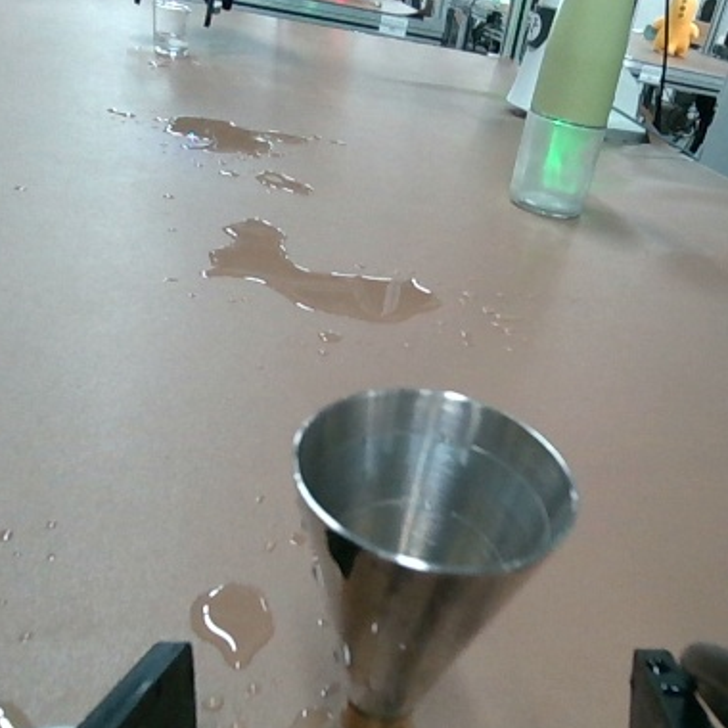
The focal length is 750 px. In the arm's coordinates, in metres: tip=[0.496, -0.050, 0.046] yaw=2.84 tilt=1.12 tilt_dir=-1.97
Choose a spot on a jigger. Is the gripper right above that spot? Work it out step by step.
Jigger: pixel (426, 589)
Spot straight below the gripper: (413, 685)
Offset right in the image ≈ -0.005 m
Offset up in the image ≈ -0.027 m (as if seen from straight overhead; perspective puts the point's pixel above the landing spot)
Image right, in the arm's axes = (cos(yaw), sin(yaw)) = (cos(2.84), sin(2.84)) = (-0.955, 0.297)
Image up, in the arm's axes = (-sin(yaw), cos(yaw)) = (-0.297, -0.955)
Move = offset right × image right + offset up × image up = -0.005 × (-0.955, 0.297) + (-0.027) × (-0.297, -0.955) = (0.013, 0.024) m
New position = tip + move = (0.496, -0.050) + (0.013, 0.024) = (0.509, -0.026) m
Distance to move = √(0.013² + 0.024²) = 0.027 m
Lined up (within 0.02 m)? 0.027 ≥ 0.02, so no
